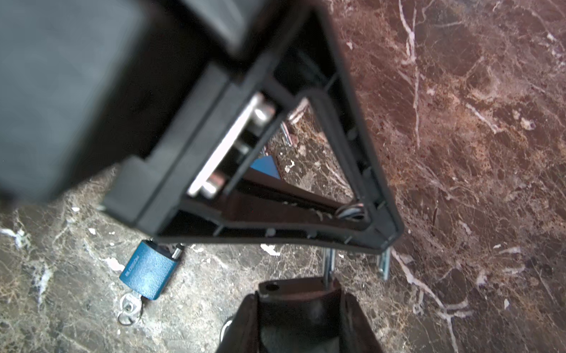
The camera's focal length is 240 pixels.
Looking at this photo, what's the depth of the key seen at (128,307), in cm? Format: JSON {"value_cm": 22.5}
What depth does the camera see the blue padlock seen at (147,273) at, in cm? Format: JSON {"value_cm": 21.7}
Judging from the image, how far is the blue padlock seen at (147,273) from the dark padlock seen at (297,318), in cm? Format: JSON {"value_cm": 18.1}
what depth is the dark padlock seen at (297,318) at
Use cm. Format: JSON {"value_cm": 8.6}
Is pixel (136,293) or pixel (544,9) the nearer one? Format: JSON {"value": "pixel (136,293)"}
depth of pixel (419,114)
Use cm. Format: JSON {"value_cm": 24.9}
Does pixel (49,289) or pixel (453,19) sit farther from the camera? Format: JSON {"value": "pixel (453,19)"}
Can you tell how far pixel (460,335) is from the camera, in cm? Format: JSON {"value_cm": 21.8}
